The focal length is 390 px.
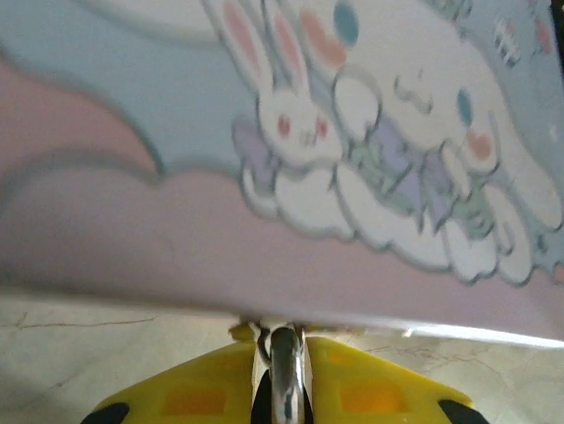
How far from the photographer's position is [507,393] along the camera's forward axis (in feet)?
0.673

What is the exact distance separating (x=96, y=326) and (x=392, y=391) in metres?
0.071

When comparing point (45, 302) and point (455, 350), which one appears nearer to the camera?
point (45, 302)

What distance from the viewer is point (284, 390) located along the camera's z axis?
0.062 m

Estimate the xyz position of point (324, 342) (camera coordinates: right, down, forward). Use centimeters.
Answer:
(0.9, 2.9, 8.6)

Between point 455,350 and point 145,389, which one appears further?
point 455,350

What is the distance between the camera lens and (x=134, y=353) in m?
0.098

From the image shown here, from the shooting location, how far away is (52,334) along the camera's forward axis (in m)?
0.088

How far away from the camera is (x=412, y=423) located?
57 millimetres

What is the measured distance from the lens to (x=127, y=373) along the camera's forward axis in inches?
3.79

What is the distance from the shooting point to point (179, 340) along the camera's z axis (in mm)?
106

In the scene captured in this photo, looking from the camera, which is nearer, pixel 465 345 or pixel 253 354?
pixel 253 354

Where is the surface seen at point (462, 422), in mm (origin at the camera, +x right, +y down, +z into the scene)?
(27, 31, 57)

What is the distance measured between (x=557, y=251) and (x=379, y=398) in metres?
0.060

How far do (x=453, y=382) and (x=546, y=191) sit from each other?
117 mm

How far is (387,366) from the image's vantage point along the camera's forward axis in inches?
2.91
